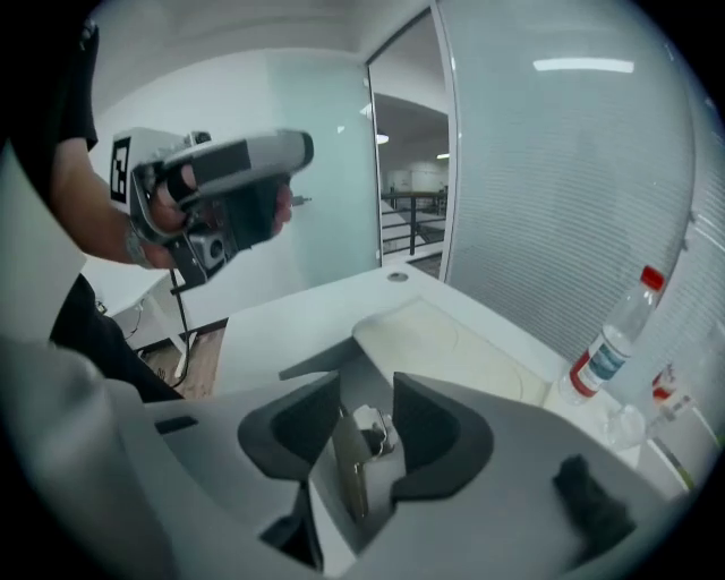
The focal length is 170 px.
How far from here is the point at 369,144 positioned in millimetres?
1393

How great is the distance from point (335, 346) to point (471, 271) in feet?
3.42

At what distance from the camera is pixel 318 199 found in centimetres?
142.7

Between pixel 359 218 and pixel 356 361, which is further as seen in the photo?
pixel 359 218

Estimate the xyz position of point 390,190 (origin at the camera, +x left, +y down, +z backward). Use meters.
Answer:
(-0.419, -1.742, -2.798)

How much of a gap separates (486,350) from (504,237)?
83.9cm

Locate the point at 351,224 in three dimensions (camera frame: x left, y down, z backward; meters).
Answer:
(0.155, -0.649, -1.684)

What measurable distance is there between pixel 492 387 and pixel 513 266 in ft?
2.87

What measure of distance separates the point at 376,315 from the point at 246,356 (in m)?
0.29

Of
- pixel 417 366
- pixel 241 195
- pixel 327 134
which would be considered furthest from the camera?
pixel 327 134

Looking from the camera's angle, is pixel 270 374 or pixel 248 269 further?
pixel 248 269

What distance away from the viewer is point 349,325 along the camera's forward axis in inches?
14.93

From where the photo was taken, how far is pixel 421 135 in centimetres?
242.7

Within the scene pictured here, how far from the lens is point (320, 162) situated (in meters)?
1.29

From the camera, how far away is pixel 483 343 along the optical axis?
8.43 inches

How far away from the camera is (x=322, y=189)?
4.600 feet

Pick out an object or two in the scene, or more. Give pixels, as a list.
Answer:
- thin grey panel (350,469)

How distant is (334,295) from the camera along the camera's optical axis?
497mm
